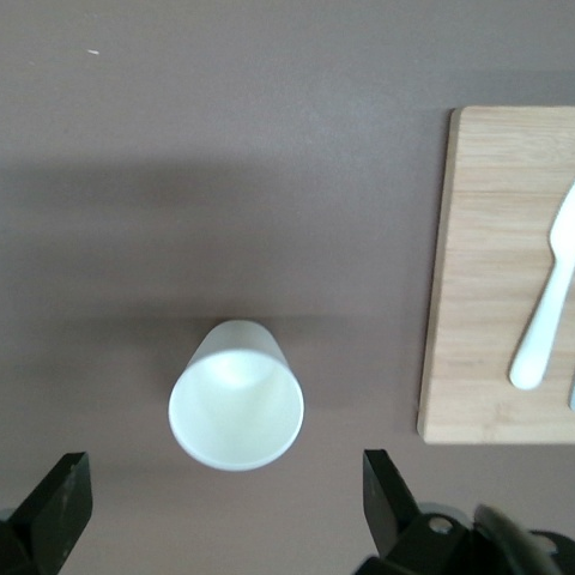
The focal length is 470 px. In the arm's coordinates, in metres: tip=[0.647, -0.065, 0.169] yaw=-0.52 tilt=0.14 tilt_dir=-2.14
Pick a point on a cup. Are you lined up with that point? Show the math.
Cup: pixel (234, 434)
Going straight down, the gripper lands at: (237, 346)
Error right in the image ≈ -0.002 m
Error up in the image ≈ -0.059 m
Image right, in the arm's axes = (cos(yaw), sin(yaw)) = (cos(-0.52), sin(-0.52)) = (0.868, -0.497)
Image up, in the arm's axes = (-sin(yaw), cos(yaw)) = (0.497, 0.868)
Move = error right · image right + error up · image up = -0.002 · (0.868, -0.497) + (-0.059) · (0.497, 0.868) = (-0.031, -0.050) m
New position = tip + move = (0.647, -0.065) + (-0.031, -0.050) = (0.616, -0.115) m
Distance to move = √((-0.031)² + (-0.050)²) = 0.059 m
Lined up (within 0.02 m)? 0.059 ≥ 0.02, so no
